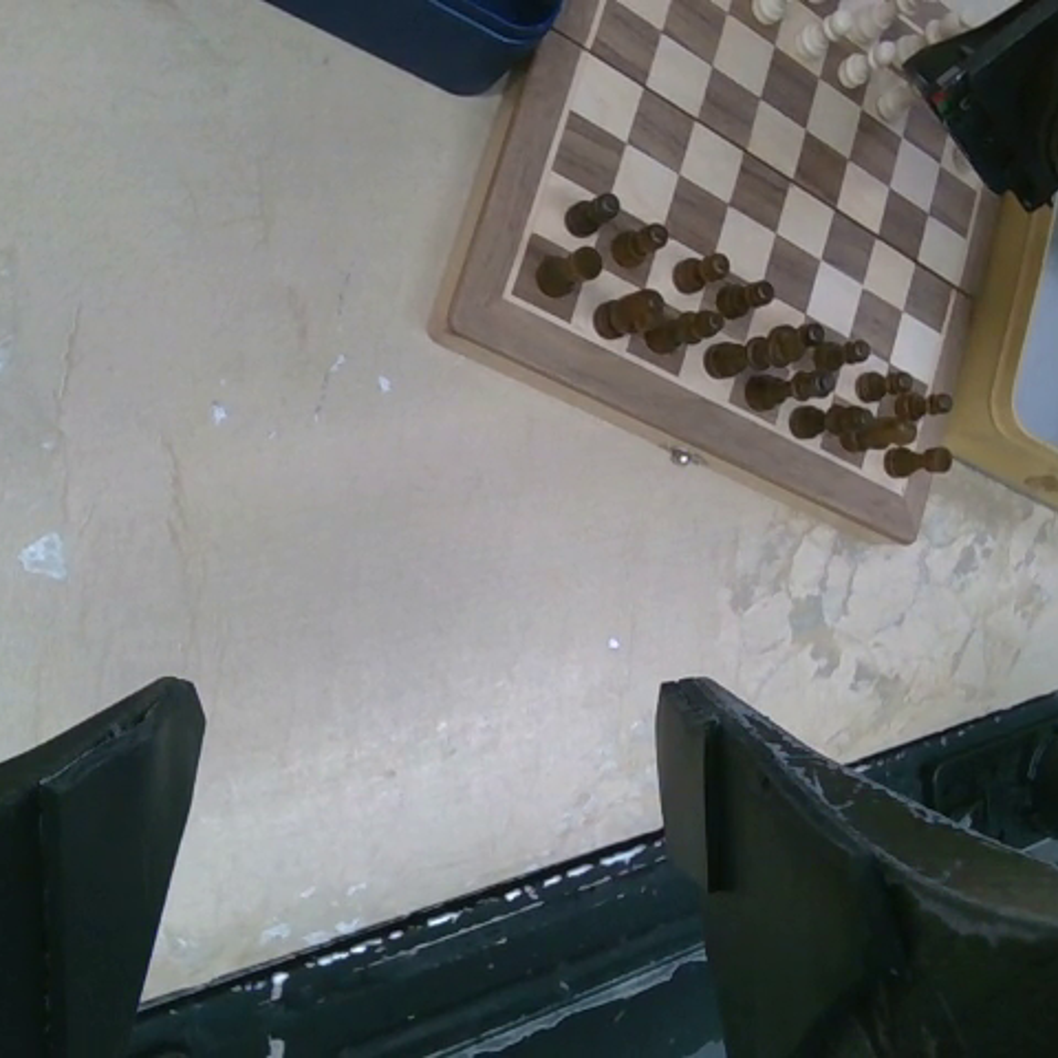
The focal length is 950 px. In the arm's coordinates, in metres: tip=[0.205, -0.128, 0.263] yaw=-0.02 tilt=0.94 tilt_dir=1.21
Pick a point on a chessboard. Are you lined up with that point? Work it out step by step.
Chessboard: at (673, 111)
Going straight down, the gripper lands at: (200, 620)
Error right in the picture: about 0.202 m
Error up in the picture: about 0.235 m
Picture right, in the arm's axes = (cos(yaw), sin(yaw)) = (cos(-0.02), sin(-0.02)) = (1.000, -0.020)
Picture up, in the arm's axes = (-sin(yaw), cos(yaw)) = (0.020, 1.000)
Move = error right * picture right + error up * picture up = 0.202 * (1.000, -0.020) + 0.235 * (0.020, 1.000) = (0.207, 0.231) m
Goal = tip + move = (0.205, -0.128) + (0.207, 0.231) = (0.412, 0.103) m
Length of the move = sqrt(0.207^2 + 0.231^2) = 0.310 m
Lined up (within 0.02 m)? 0.310 >= 0.02, so no
